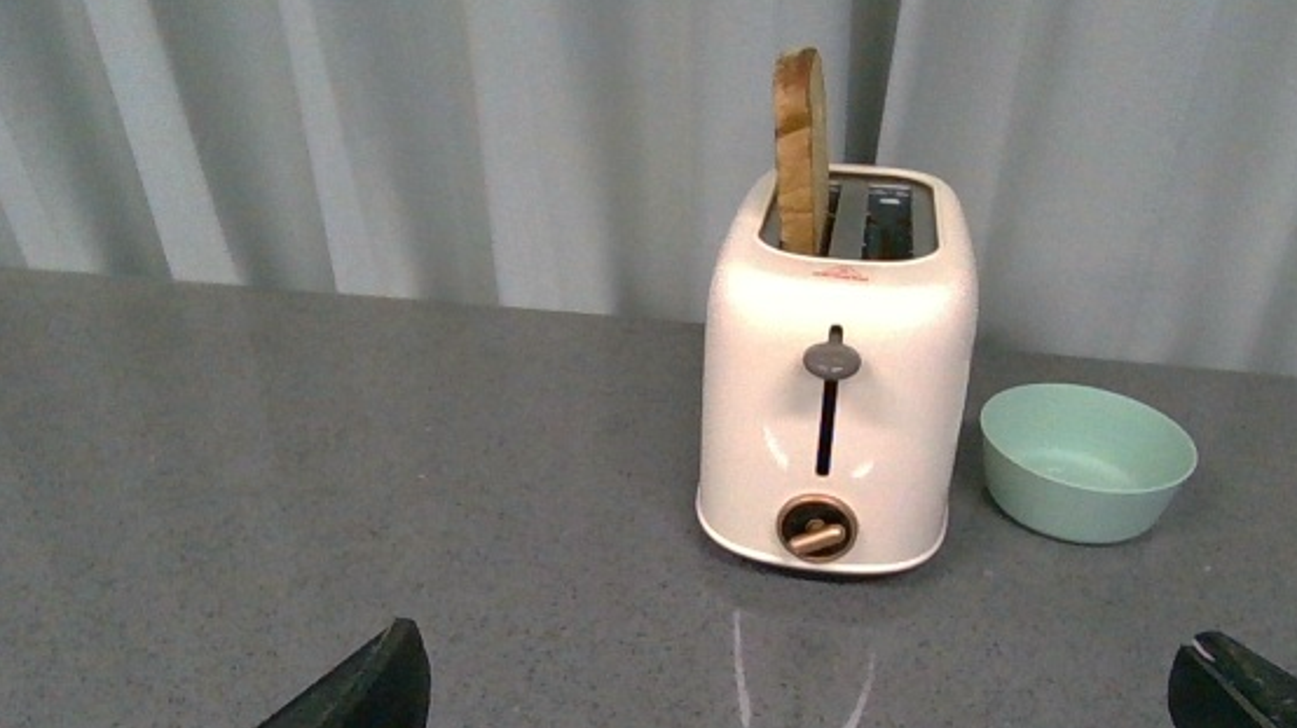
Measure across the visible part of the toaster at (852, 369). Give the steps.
True span ≈ 12.1 cm
Endpoints: (705, 354), (965, 382)
Span in pixels = sqrt((965 - 705)^2 + (382 - 354)^2) = 262 px
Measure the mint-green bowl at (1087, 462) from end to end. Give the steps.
True span ≈ 11.5 cm
Endpoints: (984, 463), (1195, 463)
Span in pixels = 1195 - 984 = 211 px
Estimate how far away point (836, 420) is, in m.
0.421
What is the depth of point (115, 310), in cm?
78.9
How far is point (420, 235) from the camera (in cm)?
78.5
